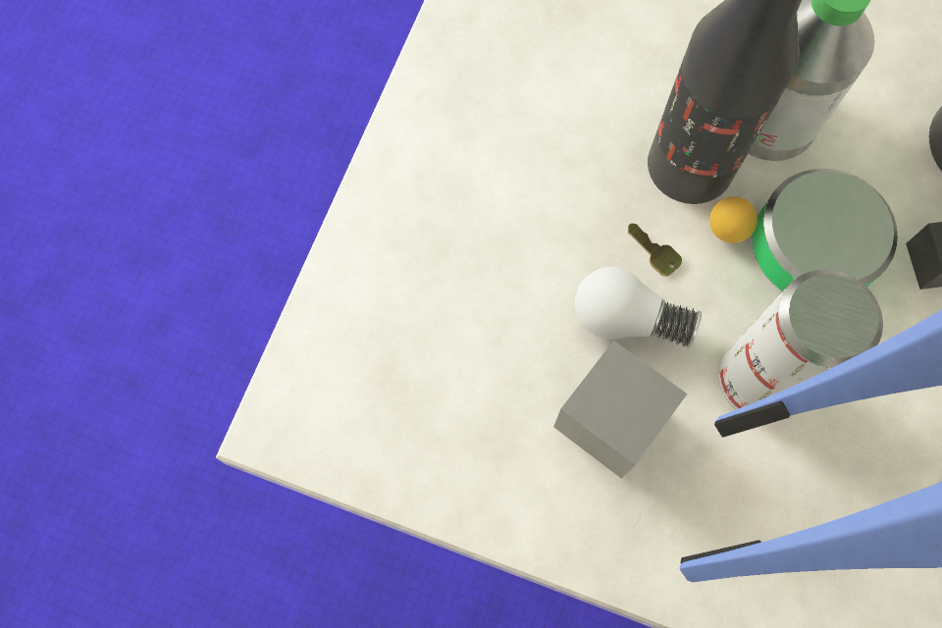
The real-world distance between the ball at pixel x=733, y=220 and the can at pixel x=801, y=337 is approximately 15.2 cm.
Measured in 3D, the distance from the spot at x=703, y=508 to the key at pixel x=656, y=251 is 17.0 cm.
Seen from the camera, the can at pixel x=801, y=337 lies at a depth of 47.6 cm.
